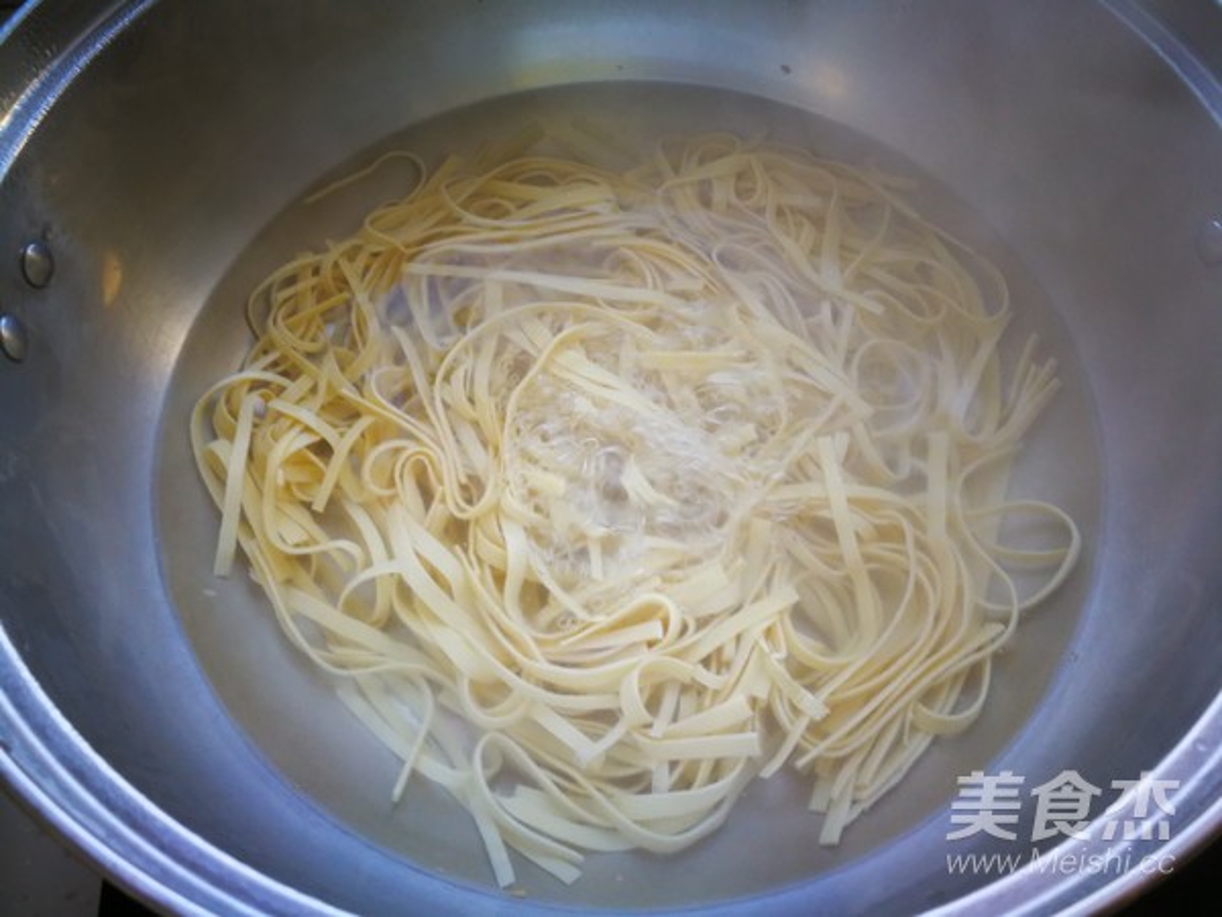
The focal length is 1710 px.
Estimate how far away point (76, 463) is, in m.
0.422
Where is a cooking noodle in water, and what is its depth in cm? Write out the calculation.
Position in the image: (638, 483)
Edges: (198, 459), (1072, 526)
Size in pixels = sqrt((1072 - 198)**2 + (526 - 459)**2) = 877 px
True size ~ 22.0 cm
Distance = focal length * true size / size in pixels = 1710 * 22.0 / 877 = 42.9 cm
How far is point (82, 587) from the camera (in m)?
0.404
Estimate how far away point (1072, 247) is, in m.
0.458
